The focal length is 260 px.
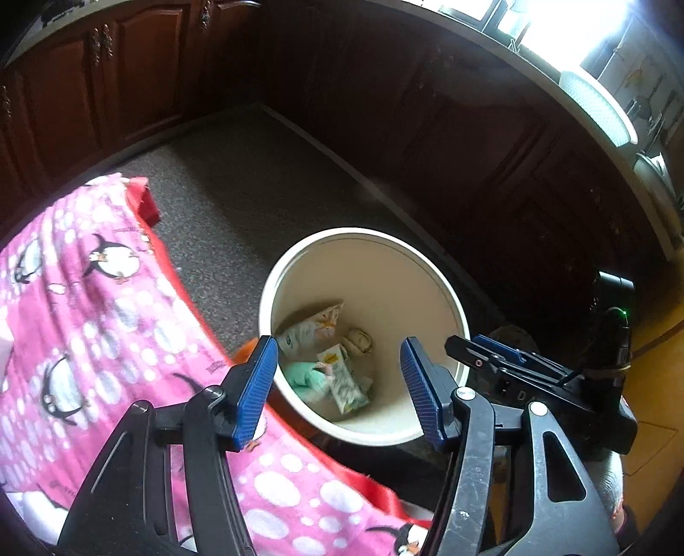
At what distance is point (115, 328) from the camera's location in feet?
0.418

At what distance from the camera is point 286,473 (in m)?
0.118

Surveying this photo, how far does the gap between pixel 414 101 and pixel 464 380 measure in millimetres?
843

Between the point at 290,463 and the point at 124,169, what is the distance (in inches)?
50.62

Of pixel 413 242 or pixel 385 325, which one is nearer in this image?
pixel 385 325

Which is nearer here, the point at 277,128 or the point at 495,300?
the point at 495,300

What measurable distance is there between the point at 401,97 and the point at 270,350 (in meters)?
0.935

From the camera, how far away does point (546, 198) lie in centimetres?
58.7

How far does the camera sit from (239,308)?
71.8cm

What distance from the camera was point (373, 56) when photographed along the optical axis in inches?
26.76

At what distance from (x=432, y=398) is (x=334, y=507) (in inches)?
3.87

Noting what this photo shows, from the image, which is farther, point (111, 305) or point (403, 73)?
point (403, 73)

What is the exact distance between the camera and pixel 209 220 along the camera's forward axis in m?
0.824

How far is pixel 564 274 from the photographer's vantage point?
0.650 meters

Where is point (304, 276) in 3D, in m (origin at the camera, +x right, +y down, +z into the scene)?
(-0.046, -0.005, 0.365)

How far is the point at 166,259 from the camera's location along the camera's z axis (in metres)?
0.200

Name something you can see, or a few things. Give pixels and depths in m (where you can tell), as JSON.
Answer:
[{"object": "white crinkly snack bag", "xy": [310, 329], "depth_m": 0.448}, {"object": "grey speckled floor", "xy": [240, 193], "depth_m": 0.914}, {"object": "pink penguin cloth", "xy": [86, 300]}, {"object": "round white plastic bin", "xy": [445, 295], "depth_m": 0.357}]

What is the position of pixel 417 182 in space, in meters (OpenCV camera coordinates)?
(0.294, -0.361, 0.897)
